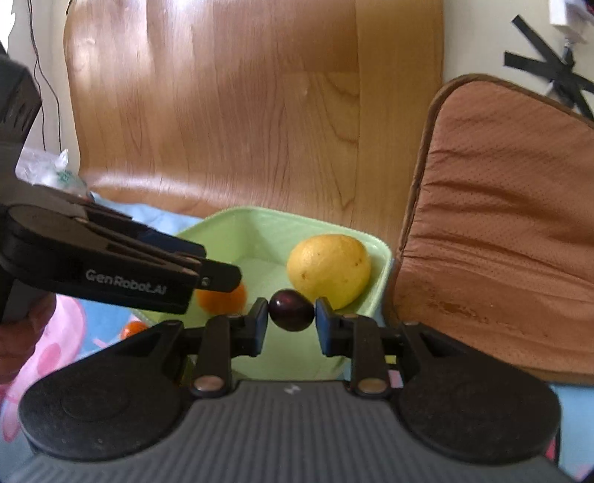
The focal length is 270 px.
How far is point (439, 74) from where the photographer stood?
216mm

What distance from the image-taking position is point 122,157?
0.478 meters

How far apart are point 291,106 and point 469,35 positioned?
226 mm

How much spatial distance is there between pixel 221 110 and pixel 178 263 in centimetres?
28.7

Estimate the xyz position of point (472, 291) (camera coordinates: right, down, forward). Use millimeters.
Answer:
(178, 51, 224)

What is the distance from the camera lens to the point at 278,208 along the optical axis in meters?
0.379

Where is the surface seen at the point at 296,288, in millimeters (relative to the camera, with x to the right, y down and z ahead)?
(5, 37, 207)

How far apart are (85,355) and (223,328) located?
0.584ft

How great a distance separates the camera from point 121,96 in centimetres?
39.6

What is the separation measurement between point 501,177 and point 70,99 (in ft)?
2.835

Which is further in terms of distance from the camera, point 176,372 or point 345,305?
point 345,305

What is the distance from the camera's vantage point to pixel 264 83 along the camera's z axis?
0.292m

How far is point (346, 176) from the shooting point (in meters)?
0.327

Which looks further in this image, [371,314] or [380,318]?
[380,318]

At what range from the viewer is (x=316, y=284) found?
19.4cm

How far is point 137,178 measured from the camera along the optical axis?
47.4 centimetres

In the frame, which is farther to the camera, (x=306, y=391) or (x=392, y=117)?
(x=392, y=117)
